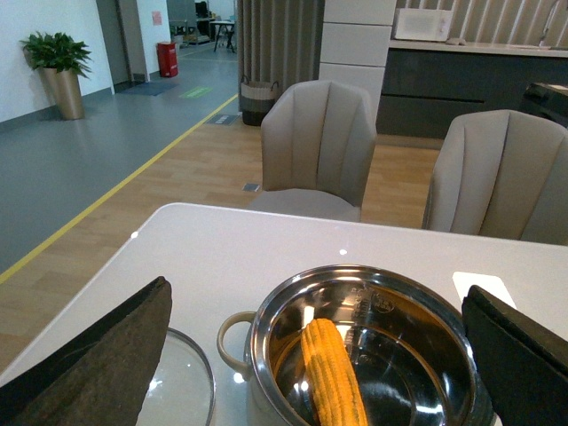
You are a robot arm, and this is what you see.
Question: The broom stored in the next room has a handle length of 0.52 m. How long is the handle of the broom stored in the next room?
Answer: The broom's handle is 0.52 m long.

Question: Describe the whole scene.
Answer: A shiny metal pot with a yellow corn cob inside sits on a white table, with a round lid lying to its left. Two grey upholstered chairs stand behind the table, with cabinets and a counter beyond them. On the left, a grey walkway edged by a yellow line leads past a potted plant and a red box on the floor.

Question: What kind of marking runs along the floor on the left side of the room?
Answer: A straight yellow line

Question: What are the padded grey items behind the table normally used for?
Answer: They are chairs, used for sitting on.

Question: How far is the pot at pixel (265, 330) from where the picture was taken (inches)? Reply in plain English.
Answer: Measured from the camera, the pot at pixel (265, 330) is 14.6 inches away.

Question: What is the range offset of the spot at (556, 140) behind the corn at pixel (334, 376) (inches)? Reply in plain English.
Answer: The depth gap between the corn at pixel (334, 376) and the farther spot at (556, 140) is 28.0 inches.

